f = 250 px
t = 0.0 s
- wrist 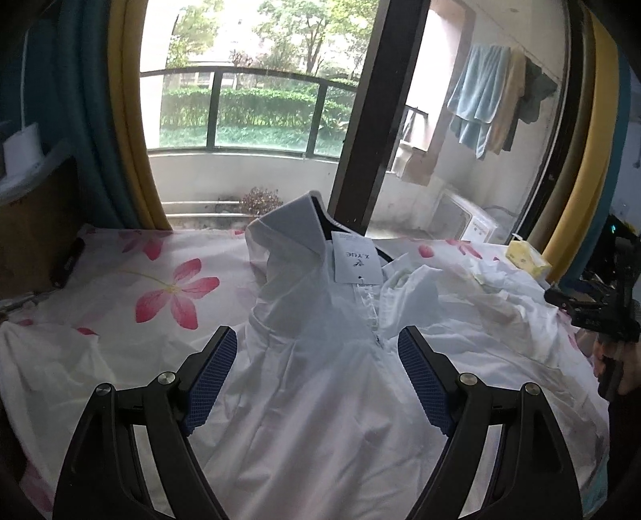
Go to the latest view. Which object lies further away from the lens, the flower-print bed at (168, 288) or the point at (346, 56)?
point at (346, 56)
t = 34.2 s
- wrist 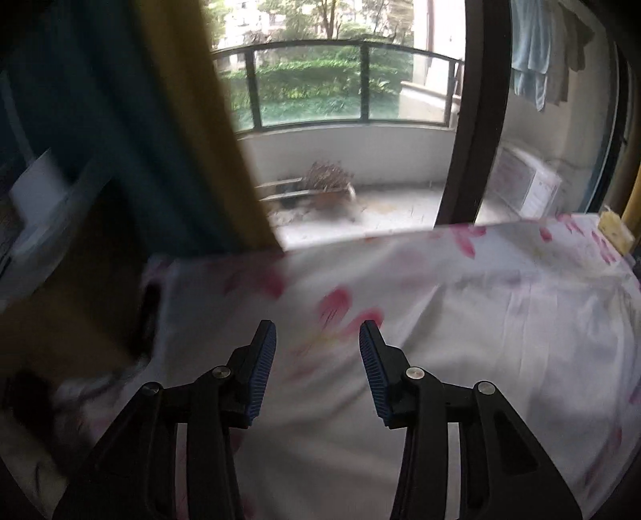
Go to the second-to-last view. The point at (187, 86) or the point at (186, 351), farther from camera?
point at (187, 86)
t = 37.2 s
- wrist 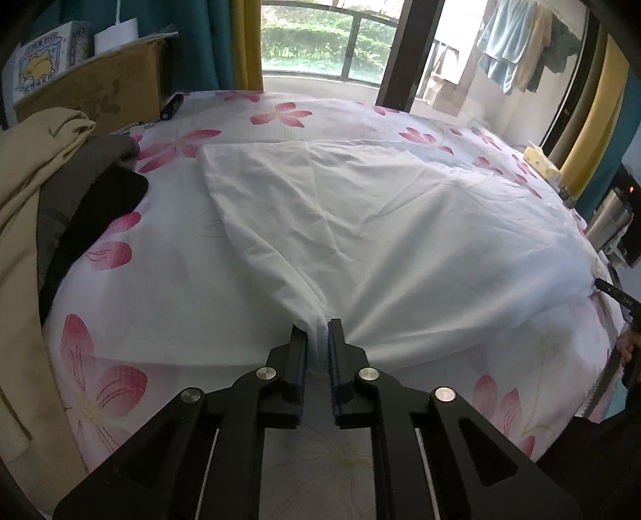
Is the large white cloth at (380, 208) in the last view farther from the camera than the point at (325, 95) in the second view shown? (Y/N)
N.
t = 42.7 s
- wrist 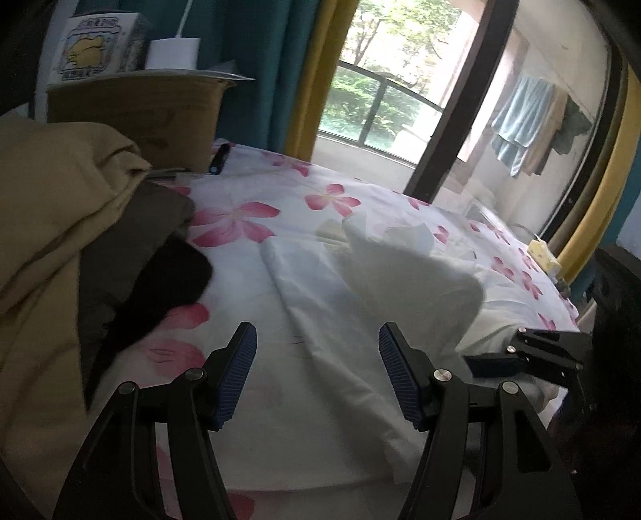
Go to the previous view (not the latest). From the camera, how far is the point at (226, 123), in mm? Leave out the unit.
273
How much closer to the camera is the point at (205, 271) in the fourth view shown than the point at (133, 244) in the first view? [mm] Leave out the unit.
95
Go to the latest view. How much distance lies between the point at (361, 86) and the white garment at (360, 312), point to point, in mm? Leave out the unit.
1926
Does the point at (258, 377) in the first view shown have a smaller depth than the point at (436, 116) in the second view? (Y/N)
Y.
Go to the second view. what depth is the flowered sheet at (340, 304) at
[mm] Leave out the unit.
228
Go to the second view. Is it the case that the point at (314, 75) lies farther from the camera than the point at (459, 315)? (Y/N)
Y.
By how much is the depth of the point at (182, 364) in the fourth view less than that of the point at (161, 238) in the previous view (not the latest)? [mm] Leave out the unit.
27
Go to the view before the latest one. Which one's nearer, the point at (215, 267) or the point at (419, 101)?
point at (215, 267)
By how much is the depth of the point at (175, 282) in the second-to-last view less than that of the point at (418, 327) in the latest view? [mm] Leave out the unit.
40
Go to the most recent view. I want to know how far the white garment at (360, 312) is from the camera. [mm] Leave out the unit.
199
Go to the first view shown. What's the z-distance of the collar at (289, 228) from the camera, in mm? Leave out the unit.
216
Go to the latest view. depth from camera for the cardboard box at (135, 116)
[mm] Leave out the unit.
190
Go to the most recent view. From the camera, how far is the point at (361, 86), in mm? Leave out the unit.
1516
